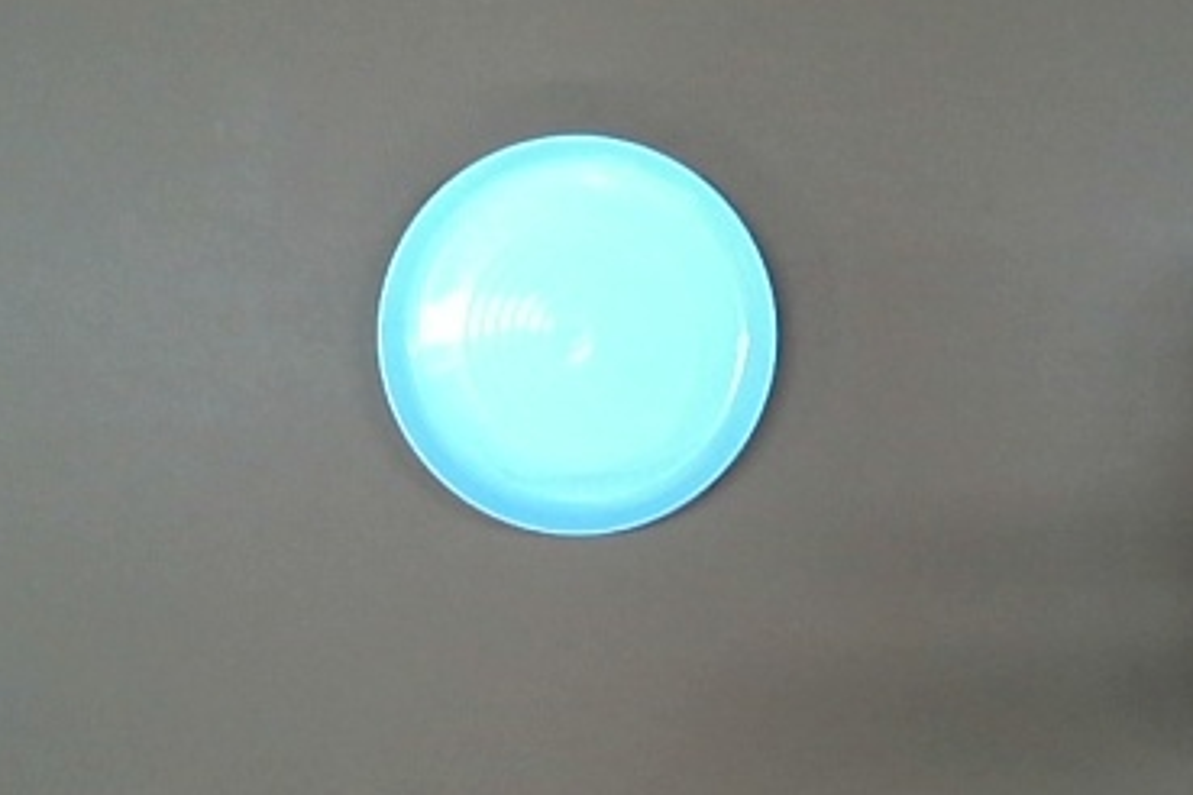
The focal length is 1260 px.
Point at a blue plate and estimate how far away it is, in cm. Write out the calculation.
Position in the image: (573, 318)
Endpoints: (577, 137), (577, 534)
Span in the image = 534 − 137 = 397 px
Physical span ≈ 18.6 cm
Distance = focal length × physical span ÷ span in the image = 1260 × 18.6 ÷ 397 = 59.0 cm
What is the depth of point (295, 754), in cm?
60.7
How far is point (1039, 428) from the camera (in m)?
0.607
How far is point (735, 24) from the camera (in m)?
0.597
